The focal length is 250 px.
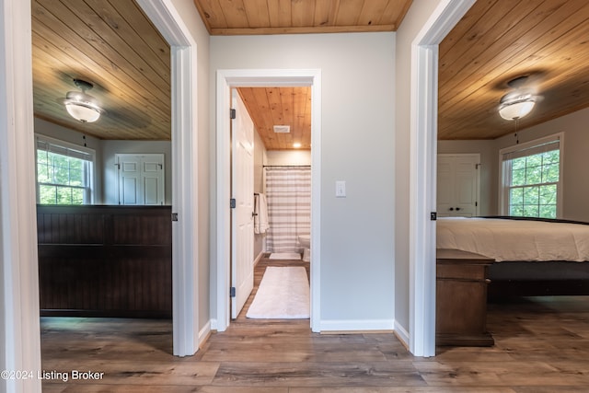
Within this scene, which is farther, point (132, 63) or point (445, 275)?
point (132, 63)

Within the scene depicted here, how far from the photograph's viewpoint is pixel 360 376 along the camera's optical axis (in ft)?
4.47

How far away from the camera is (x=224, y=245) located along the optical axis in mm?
1862

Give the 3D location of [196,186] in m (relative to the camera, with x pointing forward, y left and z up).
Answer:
(1.60, 0.61, 0.06)

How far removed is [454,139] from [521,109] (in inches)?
95.5

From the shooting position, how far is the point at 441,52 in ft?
7.04

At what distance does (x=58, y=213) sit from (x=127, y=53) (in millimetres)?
1345

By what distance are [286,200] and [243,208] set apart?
2465mm

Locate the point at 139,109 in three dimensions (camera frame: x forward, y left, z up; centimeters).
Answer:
(323, 197, 110)

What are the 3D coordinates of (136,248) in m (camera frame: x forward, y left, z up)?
(1.95, 1.21, -0.40)

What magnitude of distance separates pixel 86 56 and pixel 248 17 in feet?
4.60

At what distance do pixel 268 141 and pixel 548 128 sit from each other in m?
4.34

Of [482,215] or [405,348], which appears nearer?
[405,348]

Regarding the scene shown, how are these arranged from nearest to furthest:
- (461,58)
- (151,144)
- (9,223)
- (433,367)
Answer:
1. (9,223)
2. (433,367)
3. (461,58)
4. (151,144)

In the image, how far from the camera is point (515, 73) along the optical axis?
249cm

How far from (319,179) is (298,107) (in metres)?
1.45

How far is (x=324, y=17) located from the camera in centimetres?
174

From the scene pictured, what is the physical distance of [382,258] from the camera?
184 cm

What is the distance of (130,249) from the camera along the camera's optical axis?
1954 mm

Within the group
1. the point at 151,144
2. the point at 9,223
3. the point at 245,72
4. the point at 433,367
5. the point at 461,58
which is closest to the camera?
the point at 9,223

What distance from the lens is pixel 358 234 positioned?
185cm

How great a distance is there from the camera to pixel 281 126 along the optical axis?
3652 mm

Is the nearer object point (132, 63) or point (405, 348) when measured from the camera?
point (405, 348)
